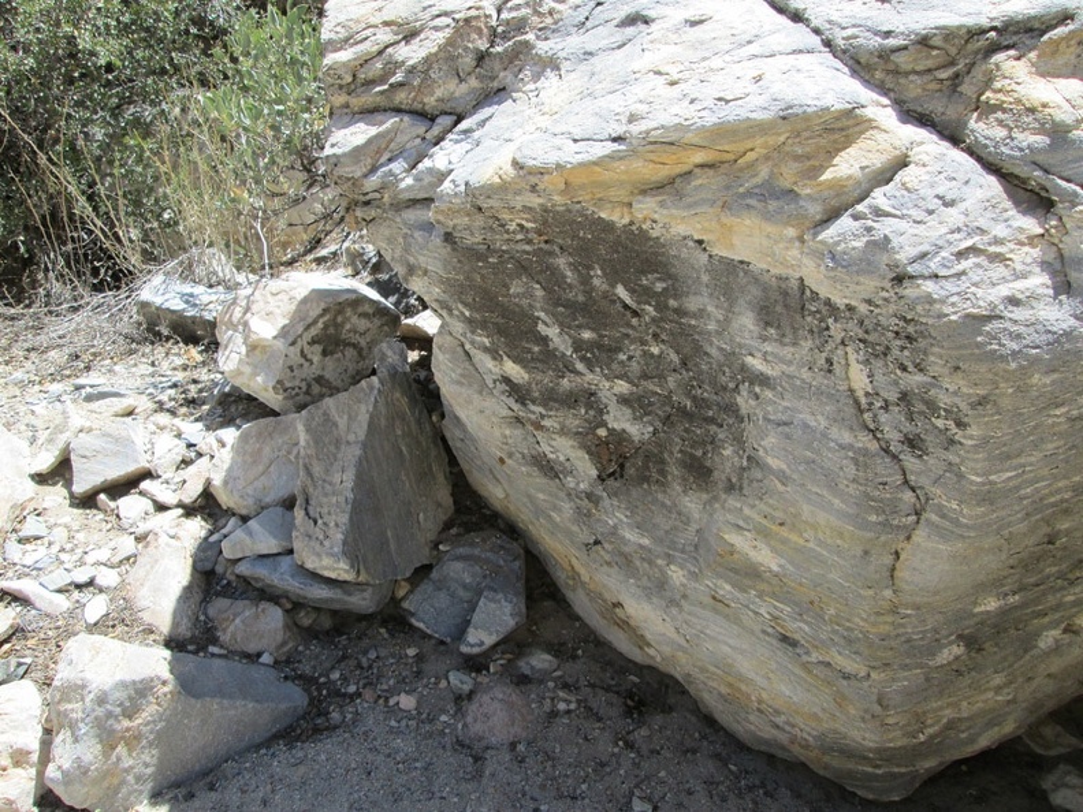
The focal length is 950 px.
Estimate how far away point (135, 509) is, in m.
3.197
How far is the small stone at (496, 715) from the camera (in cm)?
279.3
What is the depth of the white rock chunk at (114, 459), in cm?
326.4
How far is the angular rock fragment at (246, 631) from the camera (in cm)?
292.0
